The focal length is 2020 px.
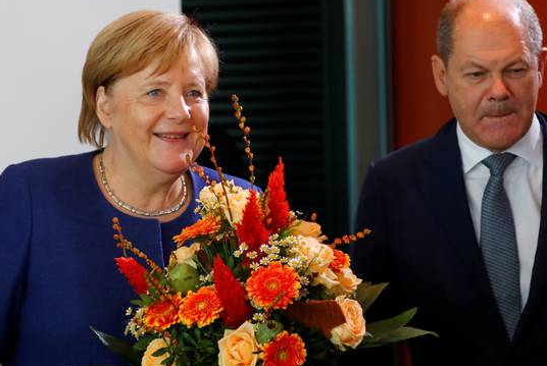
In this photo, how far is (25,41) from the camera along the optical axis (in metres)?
5.17

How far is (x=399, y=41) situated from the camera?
24.9 ft

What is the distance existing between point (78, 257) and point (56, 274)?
0.23ft

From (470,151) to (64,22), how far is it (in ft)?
3.72

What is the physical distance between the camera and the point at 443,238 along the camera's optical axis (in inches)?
189

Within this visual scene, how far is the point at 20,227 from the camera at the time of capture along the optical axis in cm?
424

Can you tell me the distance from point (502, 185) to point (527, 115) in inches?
6.8

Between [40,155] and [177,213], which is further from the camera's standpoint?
[40,155]

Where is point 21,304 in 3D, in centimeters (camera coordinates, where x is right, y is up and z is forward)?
(-53, -26, 425)

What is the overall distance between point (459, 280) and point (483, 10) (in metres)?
0.64

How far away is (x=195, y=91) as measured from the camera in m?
4.29

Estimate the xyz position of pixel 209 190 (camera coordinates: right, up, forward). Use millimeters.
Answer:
(-119, -13, 3779)

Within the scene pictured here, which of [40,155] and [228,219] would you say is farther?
[40,155]

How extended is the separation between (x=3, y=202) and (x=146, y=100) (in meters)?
0.38

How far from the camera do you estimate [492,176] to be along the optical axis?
4.76 metres

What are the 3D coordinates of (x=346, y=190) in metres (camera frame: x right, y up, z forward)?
(0.29, -0.03, 7.97)

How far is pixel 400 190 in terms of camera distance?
4.97 meters

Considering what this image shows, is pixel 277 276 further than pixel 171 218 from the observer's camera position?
No

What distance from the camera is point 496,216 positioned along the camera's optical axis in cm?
468

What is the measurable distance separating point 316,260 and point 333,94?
438 cm

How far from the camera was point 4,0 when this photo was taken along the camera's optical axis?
5145 millimetres

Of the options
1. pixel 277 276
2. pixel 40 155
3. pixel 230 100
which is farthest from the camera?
pixel 230 100

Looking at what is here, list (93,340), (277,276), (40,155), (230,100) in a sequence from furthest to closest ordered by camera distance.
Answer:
(230,100)
(40,155)
(93,340)
(277,276)
